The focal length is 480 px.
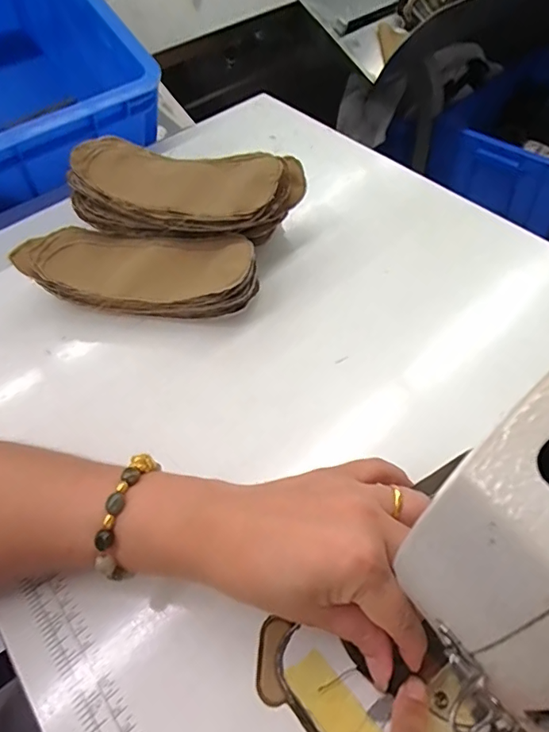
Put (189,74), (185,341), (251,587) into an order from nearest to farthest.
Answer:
(251,587), (185,341), (189,74)

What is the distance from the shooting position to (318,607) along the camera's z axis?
0.24 m

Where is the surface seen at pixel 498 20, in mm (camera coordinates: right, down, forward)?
(576, -889, 1222)

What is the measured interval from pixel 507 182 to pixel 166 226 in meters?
0.93

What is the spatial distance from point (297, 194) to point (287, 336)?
13.7 cm

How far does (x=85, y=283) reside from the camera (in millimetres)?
412

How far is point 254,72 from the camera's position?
173.5 centimetres

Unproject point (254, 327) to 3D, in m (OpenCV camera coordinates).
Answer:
(-0.018, -0.033, 0.412)

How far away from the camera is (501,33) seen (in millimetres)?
1259

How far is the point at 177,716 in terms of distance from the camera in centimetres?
25.9

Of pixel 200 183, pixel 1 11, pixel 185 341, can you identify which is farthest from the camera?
pixel 1 11

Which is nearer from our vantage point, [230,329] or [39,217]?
[230,329]

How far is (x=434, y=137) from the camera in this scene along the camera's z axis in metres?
1.10

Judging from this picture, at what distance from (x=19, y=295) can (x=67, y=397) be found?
5.30 inches

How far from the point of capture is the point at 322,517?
0.799 feet

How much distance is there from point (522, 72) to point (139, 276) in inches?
48.21

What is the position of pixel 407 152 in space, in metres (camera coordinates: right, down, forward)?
(0.337, -0.539, 1.203)

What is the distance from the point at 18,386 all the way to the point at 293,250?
27.4 cm

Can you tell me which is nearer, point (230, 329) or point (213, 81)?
point (230, 329)

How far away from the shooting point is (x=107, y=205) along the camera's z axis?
433 mm

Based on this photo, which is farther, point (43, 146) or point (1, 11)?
point (1, 11)

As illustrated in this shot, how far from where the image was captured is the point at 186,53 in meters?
0.84

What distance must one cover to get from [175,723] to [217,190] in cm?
39.3
